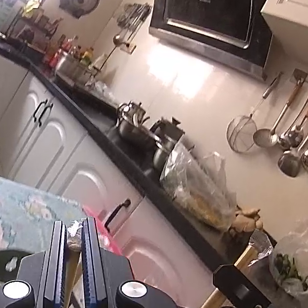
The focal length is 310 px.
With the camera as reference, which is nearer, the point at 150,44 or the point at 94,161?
the point at 94,161

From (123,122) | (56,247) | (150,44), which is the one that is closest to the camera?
(56,247)

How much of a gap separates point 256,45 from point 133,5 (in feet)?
4.135

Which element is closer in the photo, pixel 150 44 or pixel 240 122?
pixel 240 122

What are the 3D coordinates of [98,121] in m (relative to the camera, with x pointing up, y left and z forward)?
(0.121, 0.204, 1.122)

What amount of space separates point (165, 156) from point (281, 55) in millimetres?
814

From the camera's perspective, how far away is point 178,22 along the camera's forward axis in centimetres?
165.4

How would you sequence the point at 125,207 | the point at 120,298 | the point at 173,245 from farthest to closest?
the point at 125,207, the point at 173,245, the point at 120,298

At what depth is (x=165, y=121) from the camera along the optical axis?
142.1 cm

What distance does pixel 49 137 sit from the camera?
1260 millimetres

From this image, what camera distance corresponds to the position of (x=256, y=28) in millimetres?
1241

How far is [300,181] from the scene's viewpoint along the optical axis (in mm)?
1109

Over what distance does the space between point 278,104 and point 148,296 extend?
1.325 metres

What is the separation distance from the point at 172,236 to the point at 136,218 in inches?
5.28

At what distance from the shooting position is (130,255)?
2.620ft

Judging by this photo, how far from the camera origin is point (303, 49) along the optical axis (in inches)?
44.15

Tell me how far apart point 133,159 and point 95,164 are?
17.8 centimetres

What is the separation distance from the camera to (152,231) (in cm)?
78.3

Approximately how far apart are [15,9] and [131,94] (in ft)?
3.457

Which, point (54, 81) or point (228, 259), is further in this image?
point (54, 81)

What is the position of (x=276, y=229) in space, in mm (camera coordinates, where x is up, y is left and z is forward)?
(-281, -496, 1116)

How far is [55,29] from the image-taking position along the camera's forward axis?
2.014m

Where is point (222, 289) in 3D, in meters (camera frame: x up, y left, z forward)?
(-0.089, -0.051, 0.191)
